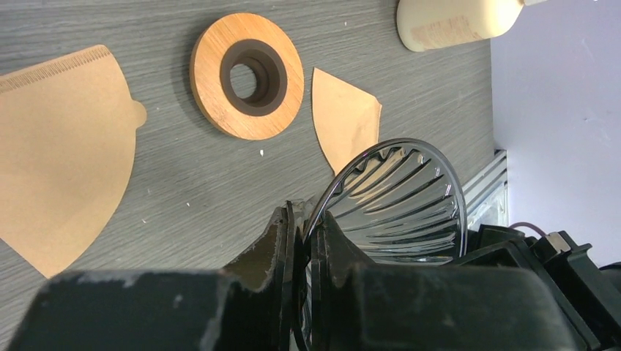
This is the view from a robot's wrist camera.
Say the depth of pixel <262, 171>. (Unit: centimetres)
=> Depth: 30.0 centimeters.
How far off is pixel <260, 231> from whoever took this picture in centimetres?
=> It's roughly 30.7 centimeters from the lens.
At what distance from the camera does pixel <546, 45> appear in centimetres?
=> Pixel <546, 45> sits about 54.0 centimeters away.
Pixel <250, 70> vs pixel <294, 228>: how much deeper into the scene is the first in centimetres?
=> by 16.4 centimeters
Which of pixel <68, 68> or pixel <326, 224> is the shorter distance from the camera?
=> The closer one is pixel <326, 224>.
